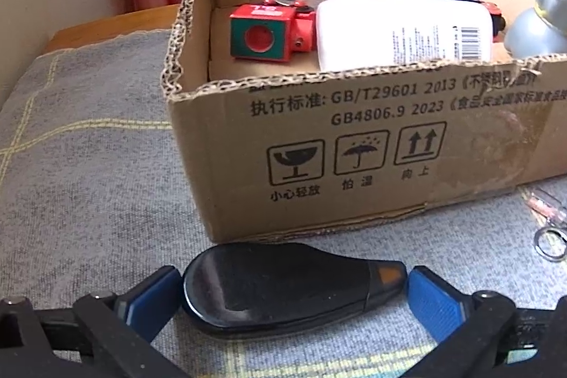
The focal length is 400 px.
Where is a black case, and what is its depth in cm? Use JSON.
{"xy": [283, 295], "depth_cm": 13.4}
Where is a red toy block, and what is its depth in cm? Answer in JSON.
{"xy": [267, 32], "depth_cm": 22.5}
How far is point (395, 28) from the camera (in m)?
0.175
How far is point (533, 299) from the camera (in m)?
0.146
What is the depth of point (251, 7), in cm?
23.4
